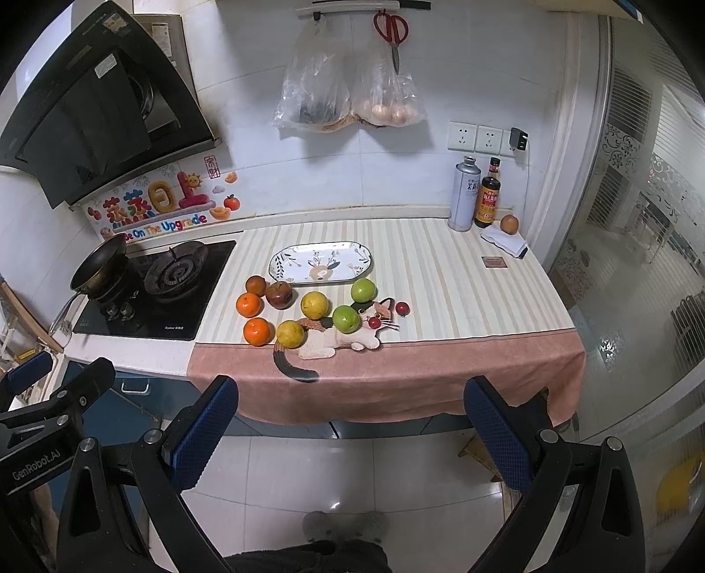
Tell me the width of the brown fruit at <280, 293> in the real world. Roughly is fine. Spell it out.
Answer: Six centimetres.
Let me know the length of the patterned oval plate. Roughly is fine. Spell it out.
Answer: Twenty-eight centimetres.
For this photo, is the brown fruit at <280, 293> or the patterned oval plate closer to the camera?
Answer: The brown fruit.
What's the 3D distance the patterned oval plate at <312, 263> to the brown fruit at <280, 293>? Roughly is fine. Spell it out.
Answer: Sixteen centimetres.
